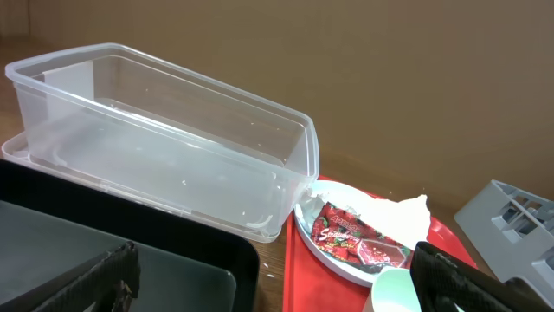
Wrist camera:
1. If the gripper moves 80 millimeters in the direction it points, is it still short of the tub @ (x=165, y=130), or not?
yes
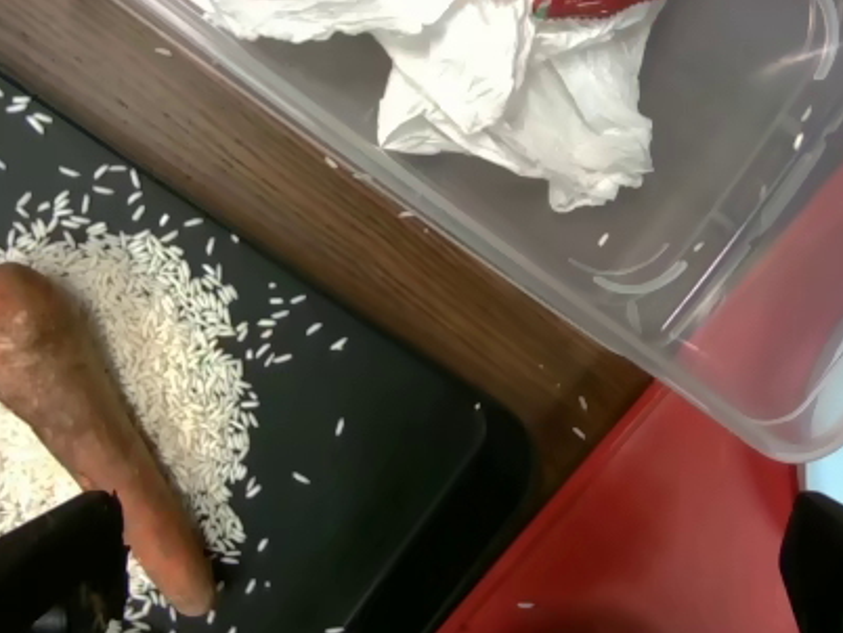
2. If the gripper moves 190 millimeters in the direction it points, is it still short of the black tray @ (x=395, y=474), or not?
no
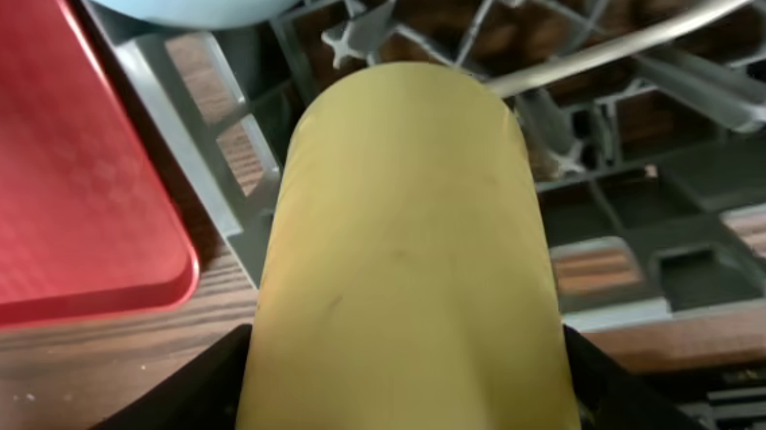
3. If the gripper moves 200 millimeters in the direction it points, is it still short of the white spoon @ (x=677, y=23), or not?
no
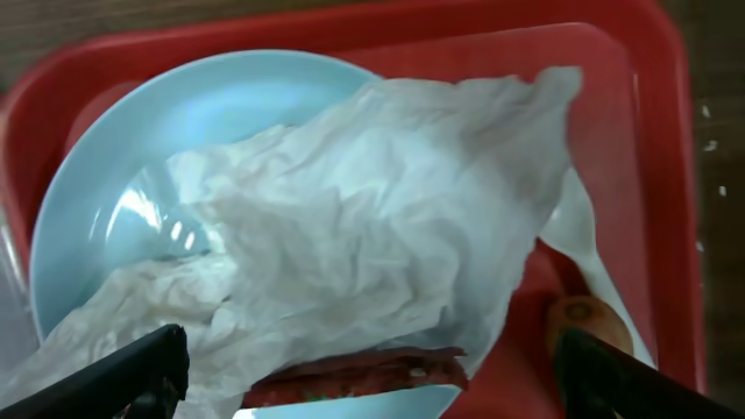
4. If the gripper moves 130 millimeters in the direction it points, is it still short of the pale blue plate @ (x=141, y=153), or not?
no
